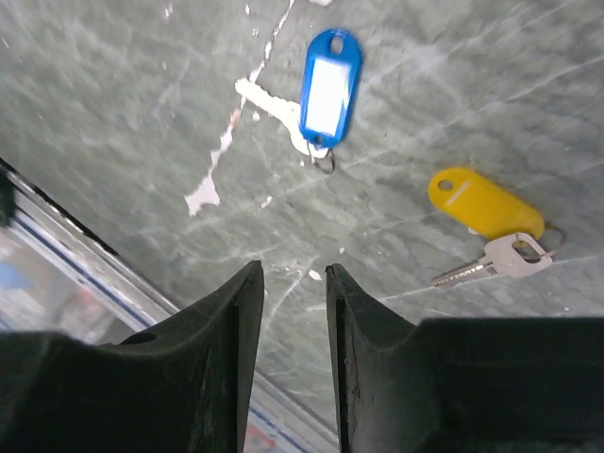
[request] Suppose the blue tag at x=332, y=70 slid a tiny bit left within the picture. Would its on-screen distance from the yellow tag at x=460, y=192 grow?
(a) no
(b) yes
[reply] (b) yes
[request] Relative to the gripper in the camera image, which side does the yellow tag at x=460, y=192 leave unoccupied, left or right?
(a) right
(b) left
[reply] (b) left
